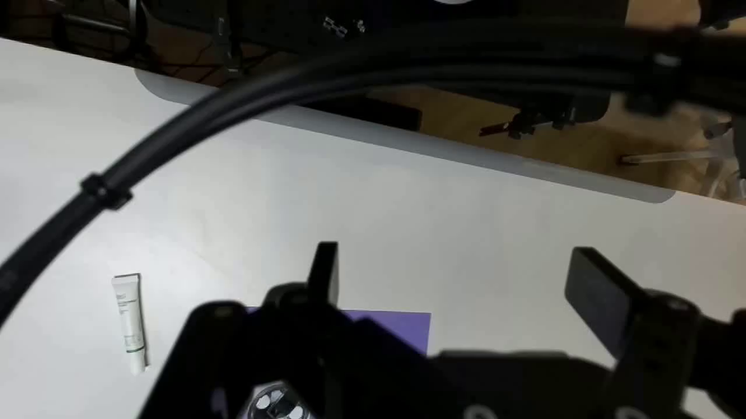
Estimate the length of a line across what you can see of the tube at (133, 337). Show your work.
Actual size ≈ 14.5 cm
Edges: (125, 275), (139, 373)
Size in the image = √((139 − 125)² + (373 − 275)²) = 99 px
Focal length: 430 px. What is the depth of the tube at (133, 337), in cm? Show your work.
Distance = focal length × actual size ÷ size in the image = 430 × 14.5 ÷ 99 = 63.0 cm
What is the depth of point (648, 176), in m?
1.923
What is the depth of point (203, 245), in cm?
63.4
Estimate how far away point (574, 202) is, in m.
0.784
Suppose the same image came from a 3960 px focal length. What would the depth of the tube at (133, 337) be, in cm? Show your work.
Distance = focal length × actual size ÷ size in the image = 3960 × 14.5 ÷ 99 = 580.0 cm
